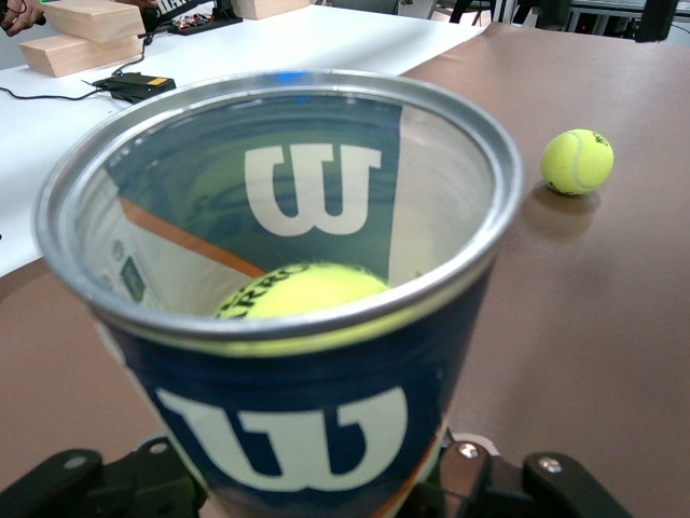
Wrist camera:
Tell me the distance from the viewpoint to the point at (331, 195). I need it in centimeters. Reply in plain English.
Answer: The camera is separated from the point at (331, 195) by 13.4 cm.
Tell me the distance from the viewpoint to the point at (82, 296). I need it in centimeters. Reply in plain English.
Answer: The camera is separated from the point at (82, 296) by 6.4 cm.
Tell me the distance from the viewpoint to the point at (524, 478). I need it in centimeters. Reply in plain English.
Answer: The camera is separated from the point at (524, 478) by 10.4 cm.
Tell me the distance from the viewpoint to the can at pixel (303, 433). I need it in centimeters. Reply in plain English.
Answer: The camera is separated from the can at pixel (303, 433) by 7.1 cm.
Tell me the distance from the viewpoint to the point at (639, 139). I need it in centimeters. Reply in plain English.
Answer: The camera is separated from the point at (639, 139) by 54.6 cm.
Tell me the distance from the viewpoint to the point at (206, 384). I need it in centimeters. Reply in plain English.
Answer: The camera is separated from the point at (206, 384) by 6.5 cm.
